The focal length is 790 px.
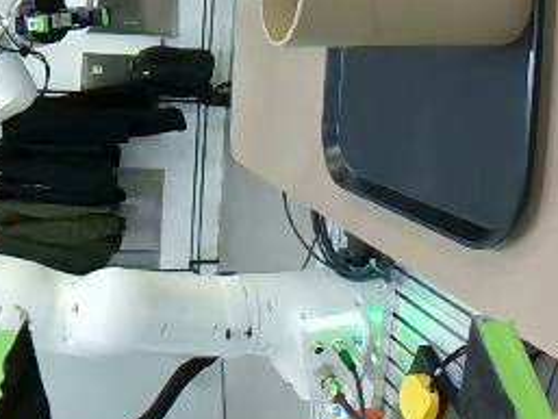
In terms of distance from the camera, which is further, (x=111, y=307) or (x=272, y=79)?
(x=272, y=79)

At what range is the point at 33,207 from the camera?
3.895 m

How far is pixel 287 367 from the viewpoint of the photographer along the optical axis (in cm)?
104.0

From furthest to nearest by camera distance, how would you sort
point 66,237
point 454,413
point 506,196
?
1. point 66,237
2. point 454,413
3. point 506,196

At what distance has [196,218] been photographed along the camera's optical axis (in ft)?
14.572

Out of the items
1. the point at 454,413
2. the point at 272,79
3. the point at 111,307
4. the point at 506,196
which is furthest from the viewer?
the point at 272,79

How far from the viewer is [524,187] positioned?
468 mm

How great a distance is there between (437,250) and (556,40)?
19.9 cm

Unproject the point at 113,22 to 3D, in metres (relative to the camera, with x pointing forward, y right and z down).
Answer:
(4.138, -0.898, -1.010)

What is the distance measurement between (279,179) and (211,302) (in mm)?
177

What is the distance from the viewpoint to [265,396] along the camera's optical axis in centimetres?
388.8

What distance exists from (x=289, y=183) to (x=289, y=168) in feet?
0.059

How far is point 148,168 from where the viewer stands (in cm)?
427.3

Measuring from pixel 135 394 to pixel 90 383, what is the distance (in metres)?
0.282

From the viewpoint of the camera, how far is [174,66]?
158.44 inches

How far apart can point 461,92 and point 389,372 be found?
510 millimetres

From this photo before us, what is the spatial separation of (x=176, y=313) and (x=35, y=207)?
314.8 centimetres

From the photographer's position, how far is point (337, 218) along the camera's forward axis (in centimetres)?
78.4

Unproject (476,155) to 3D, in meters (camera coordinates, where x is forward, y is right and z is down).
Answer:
(0.537, 0.138, -0.036)

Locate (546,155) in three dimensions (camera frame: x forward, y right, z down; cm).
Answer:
(46.5, 16.4, -3.1)

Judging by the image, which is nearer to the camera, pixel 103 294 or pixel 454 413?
pixel 454 413

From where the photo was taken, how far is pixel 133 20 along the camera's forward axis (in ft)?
13.684
